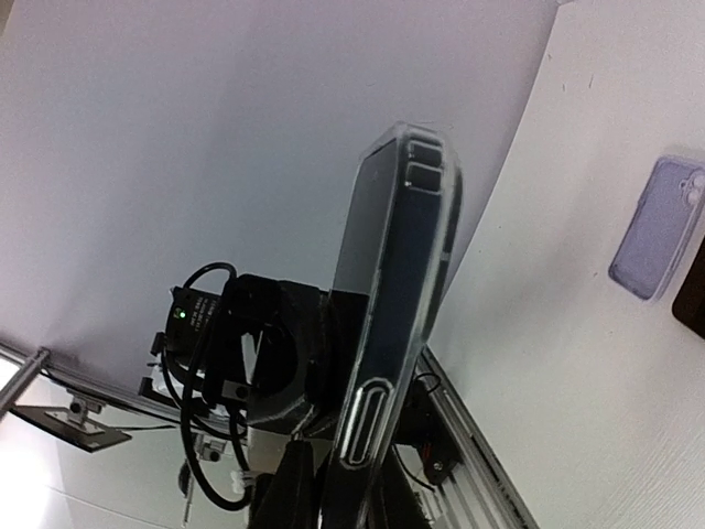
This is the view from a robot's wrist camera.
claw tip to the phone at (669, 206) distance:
39.3 cm.
